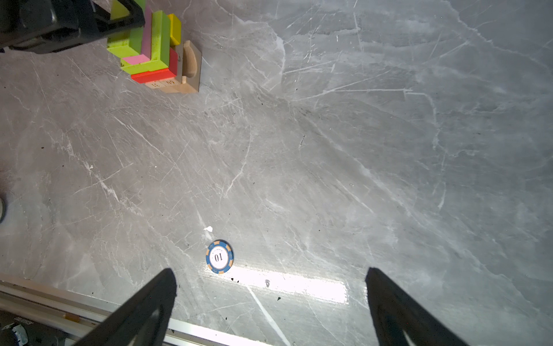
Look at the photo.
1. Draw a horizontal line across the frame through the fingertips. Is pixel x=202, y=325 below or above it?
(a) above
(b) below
b
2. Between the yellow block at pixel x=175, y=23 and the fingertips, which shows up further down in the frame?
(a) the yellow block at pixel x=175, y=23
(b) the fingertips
b
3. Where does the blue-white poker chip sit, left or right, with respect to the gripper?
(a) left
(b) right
a
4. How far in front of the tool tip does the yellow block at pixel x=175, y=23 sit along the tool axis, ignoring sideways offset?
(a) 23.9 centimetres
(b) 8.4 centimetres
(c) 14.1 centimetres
a
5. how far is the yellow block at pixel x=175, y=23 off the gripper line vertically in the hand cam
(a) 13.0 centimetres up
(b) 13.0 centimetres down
a
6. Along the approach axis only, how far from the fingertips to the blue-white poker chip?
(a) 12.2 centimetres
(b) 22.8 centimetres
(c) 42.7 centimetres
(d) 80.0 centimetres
a
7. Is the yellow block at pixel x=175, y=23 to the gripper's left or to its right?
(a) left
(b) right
a
